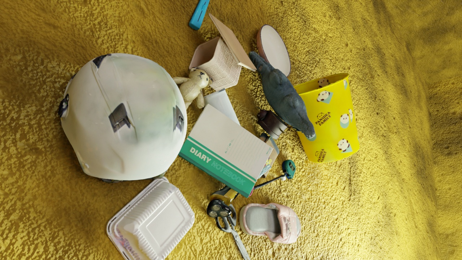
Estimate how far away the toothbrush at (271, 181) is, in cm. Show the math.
Edges: (253, 187), (286, 176)
Actual size across the view ≈ 10.3 cm
Size in pixels = √((286 - 253)² + (187 - 176)²) = 35 px
Focal length ≈ 330 px
Depth = focal length · actual size / size in pixels = 330 · 10.3 / 35 = 97.1 cm
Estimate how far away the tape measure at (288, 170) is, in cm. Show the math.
Edges: (289, 159), (288, 179)
Actual size across the view ≈ 6.4 cm
Size in pixels = √((289 - 288)² + (179 - 159)²) = 20 px
Depth = focal length · actual size / size in pixels = 330 · 6.4 / 20 = 105.6 cm
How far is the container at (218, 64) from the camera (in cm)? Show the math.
Edges: (200, 44), (230, 87)
Actual size across the view ≈ 14.0 cm
Size in pixels = √((230 - 200)² + (87 - 44)²) = 52 px
Depth = focal length · actual size / size in pixels = 330 · 14.0 / 52 = 88.8 cm
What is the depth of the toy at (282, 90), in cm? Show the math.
Edges: (251, 51), (312, 140)
Actual size across the view ≈ 32.8 cm
Size in pixels = √((312 - 251)² + (140 - 51)²) = 108 px
Depth = focal length · actual size / size in pixels = 330 · 32.8 / 108 = 100.2 cm
